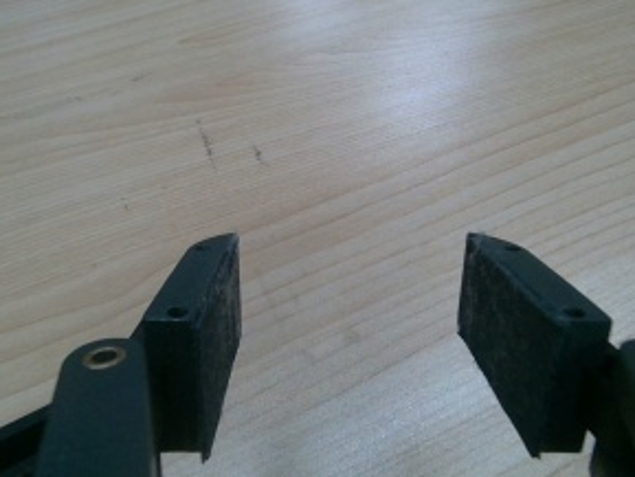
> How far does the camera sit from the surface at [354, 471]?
137 millimeters
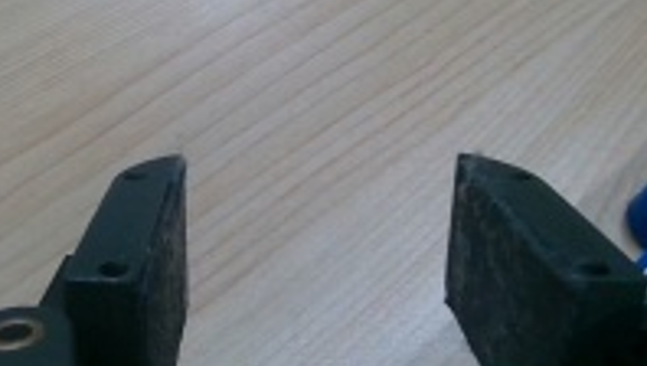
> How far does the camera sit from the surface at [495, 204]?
92 millimeters
